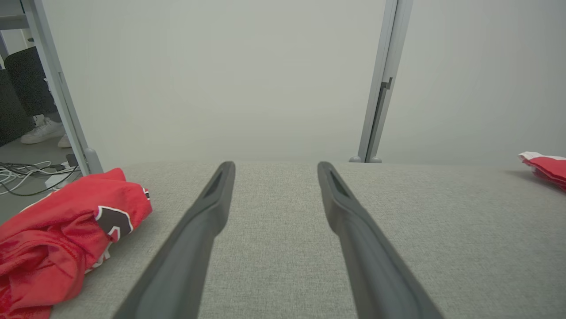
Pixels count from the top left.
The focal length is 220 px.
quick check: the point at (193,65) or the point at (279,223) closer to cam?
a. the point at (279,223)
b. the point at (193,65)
a
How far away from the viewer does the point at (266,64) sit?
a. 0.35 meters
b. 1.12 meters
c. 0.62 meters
c
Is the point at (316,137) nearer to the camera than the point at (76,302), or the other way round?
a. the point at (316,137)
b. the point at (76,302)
b
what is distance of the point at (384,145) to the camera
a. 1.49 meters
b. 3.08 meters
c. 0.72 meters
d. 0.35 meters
c
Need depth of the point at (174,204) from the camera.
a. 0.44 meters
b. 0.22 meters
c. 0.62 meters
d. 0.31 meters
d
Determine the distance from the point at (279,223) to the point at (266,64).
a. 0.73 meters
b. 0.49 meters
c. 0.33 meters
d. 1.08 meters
b
